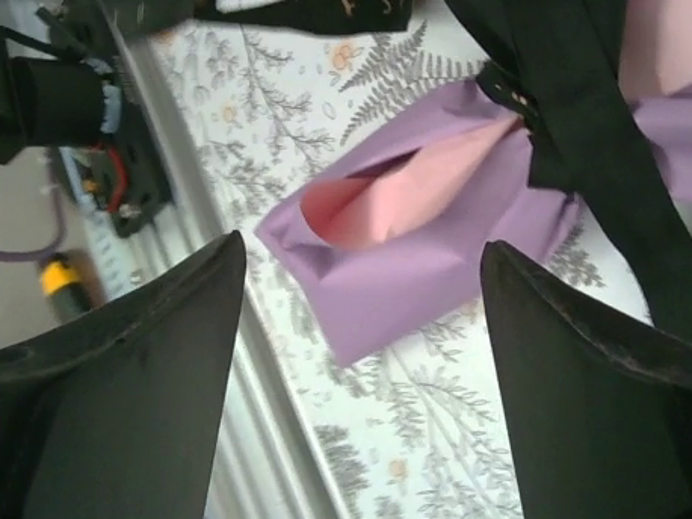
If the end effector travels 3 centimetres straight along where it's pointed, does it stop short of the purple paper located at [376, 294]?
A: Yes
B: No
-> A: Yes
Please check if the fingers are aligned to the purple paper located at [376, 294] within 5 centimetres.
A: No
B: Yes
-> A: No
